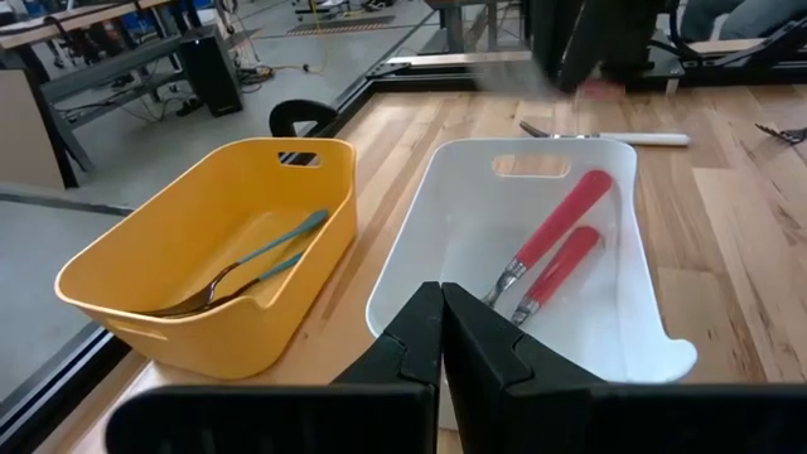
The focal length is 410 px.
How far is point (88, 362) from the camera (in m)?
0.277
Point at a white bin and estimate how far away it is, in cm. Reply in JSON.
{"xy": [481, 208], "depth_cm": 34.0}
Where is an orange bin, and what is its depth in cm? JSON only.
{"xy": [242, 197], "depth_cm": 39.5}
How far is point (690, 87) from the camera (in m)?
0.517
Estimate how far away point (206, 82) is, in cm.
327.6
